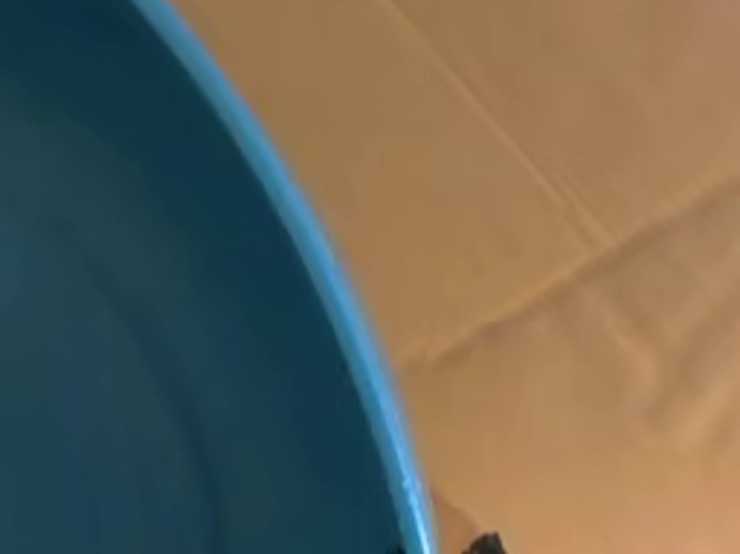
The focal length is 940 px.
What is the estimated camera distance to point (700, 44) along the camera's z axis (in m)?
0.348

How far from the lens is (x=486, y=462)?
49.3 centimetres

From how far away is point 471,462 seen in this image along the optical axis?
19.56 inches

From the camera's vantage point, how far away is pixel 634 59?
36.0 cm

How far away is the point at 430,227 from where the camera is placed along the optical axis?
43.5 centimetres

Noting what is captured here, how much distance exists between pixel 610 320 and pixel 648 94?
0.108 meters

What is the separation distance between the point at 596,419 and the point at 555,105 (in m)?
0.160

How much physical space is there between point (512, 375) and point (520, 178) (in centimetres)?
10.6

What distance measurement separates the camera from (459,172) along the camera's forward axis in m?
0.415

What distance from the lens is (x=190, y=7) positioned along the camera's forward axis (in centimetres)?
42.6

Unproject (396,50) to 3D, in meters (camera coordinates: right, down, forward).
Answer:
(0.012, -0.095, 0.398)

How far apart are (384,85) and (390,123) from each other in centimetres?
1.7

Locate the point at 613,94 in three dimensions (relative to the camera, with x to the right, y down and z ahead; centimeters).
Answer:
(9.7, -7.3, 37.1)

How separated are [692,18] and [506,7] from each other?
71 millimetres

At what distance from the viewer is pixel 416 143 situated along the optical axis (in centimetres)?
41.6

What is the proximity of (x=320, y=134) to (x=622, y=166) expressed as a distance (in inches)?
5.38

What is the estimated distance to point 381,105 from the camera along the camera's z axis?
16.26 inches

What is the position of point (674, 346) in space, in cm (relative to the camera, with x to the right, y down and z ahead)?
(13.7, 3.1, 41.6)
